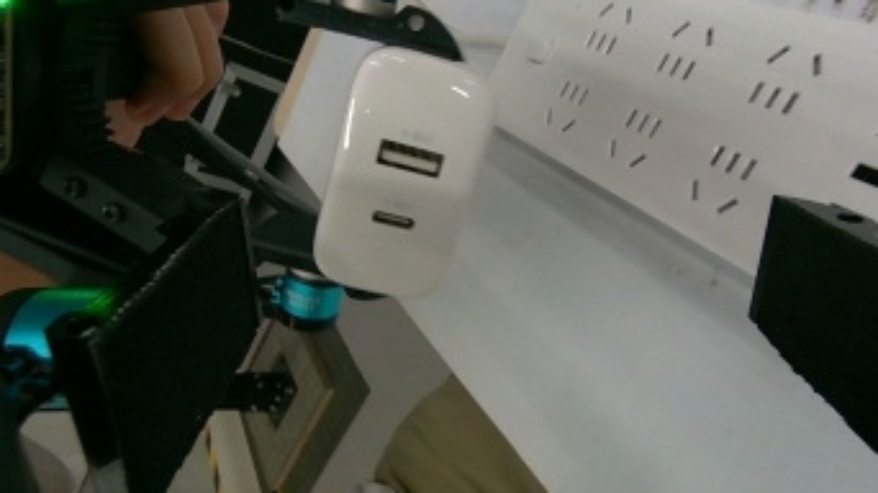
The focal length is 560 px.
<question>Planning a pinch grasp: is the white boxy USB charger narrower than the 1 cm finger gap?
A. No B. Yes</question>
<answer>A. No</answer>
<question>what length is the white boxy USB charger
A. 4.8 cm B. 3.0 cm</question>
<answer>A. 4.8 cm</answer>
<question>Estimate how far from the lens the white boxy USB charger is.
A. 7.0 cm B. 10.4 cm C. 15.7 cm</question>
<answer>B. 10.4 cm</answer>
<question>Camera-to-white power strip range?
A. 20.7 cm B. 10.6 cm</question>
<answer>A. 20.7 cm</answer>
